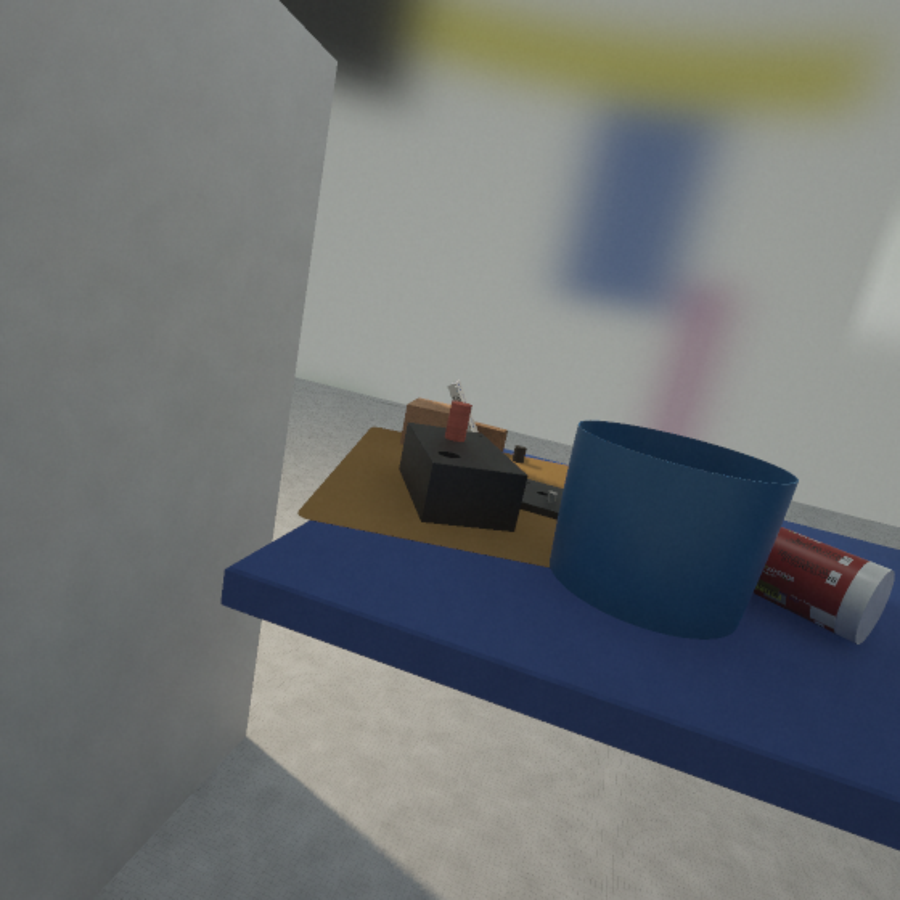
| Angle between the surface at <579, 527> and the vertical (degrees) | 3 deg |
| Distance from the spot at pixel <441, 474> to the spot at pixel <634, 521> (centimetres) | 18.2 cm |
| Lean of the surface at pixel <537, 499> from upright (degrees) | 89 deg |
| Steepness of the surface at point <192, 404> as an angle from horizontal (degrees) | 90 deg |
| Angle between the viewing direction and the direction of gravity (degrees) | 77 deg |
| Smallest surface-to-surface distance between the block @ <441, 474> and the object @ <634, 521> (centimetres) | 4.2 cm |
